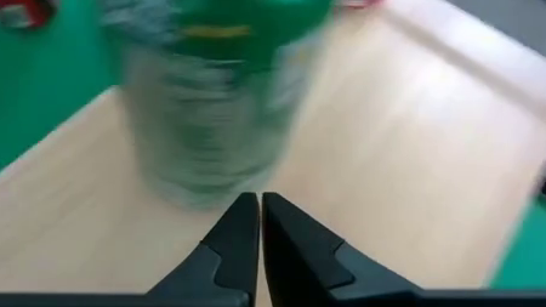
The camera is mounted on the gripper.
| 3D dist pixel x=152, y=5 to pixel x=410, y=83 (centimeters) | 19 |
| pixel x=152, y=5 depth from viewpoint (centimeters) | 9 |
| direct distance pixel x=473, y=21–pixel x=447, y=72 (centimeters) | 5 |
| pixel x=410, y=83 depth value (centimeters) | 24 |
